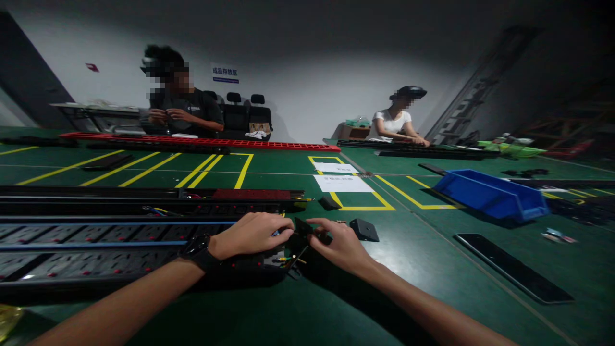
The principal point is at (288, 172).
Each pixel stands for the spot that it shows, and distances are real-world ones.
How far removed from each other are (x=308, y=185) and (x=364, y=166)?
1.495 ft

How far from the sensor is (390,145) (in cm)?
116.0

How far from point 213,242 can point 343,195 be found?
0.441 m

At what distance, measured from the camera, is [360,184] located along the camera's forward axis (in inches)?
24.65

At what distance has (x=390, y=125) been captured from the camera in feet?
4.953

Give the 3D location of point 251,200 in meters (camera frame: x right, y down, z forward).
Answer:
(-0.099, 0.099, 0.403)

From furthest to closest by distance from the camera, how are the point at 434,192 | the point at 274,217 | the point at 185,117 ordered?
the point at 185,117 > the point at 434,192 > the point at 274,217

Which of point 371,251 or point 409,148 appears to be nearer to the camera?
point 371,251

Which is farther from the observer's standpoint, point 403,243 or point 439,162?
point 439,162

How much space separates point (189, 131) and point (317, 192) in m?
1.218

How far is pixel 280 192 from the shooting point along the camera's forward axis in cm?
44.2

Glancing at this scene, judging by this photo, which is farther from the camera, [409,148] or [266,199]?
[409,148]

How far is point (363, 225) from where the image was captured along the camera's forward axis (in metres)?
0.393

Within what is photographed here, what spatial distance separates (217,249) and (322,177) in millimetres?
512

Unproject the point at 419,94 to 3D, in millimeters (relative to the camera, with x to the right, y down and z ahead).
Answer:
(1073, -863, 1229)

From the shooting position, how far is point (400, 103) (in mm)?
1306

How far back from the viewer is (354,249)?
0.267 metres

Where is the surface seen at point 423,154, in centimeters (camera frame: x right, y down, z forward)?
(98.7, -18.4, 109.7)

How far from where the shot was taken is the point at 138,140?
845 mm

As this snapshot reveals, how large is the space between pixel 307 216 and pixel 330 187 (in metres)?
0.212

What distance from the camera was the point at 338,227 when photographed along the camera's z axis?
0.943 feet

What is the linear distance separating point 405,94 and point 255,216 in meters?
1.764

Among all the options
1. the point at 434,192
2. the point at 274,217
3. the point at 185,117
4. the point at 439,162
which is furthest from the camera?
the point at 439,162
